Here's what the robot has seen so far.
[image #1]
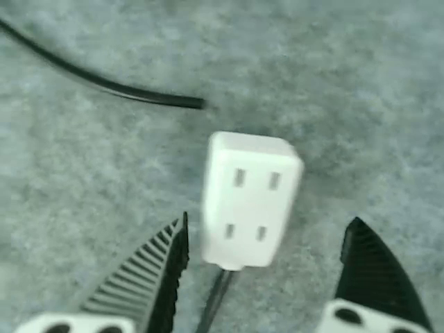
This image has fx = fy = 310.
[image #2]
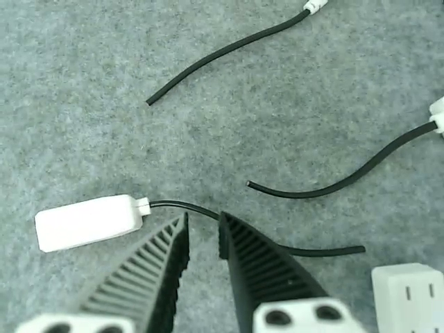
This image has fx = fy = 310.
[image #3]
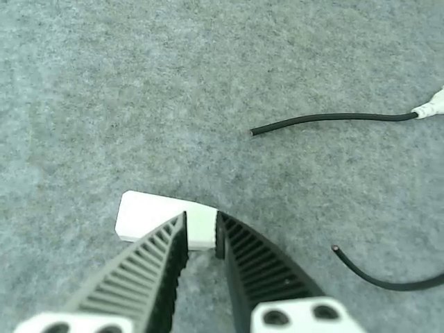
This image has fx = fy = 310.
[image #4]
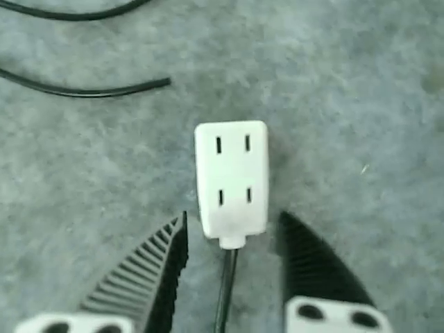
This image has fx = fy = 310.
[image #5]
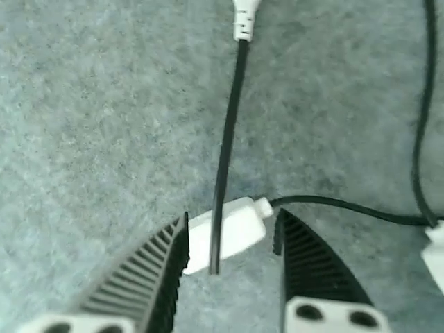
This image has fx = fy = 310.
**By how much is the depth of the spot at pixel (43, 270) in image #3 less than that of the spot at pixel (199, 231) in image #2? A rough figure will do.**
33 millimetres.

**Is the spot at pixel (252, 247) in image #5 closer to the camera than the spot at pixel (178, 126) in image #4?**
No.

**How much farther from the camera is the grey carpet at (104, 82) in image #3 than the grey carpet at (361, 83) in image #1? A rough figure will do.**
77 millimetres.

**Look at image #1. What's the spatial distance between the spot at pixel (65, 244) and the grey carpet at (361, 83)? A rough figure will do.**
137 millimetres.

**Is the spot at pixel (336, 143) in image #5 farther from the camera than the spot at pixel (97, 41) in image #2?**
No.

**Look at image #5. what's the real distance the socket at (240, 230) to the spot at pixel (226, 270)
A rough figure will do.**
43 millimetres.

